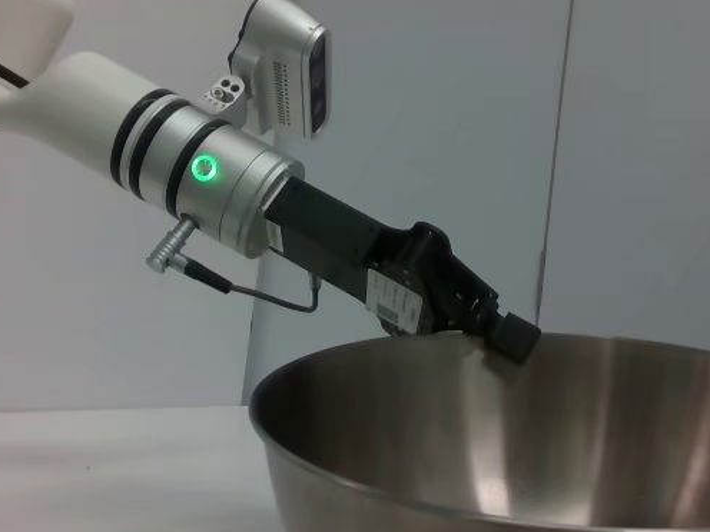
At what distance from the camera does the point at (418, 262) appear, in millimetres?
421 mm

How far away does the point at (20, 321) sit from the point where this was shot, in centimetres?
80.3 cm

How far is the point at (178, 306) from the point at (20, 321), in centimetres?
16.0 cm

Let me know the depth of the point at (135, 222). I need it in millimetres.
864 mm

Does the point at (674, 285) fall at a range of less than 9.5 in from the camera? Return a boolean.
false

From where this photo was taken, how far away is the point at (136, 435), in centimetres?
77.3 cm

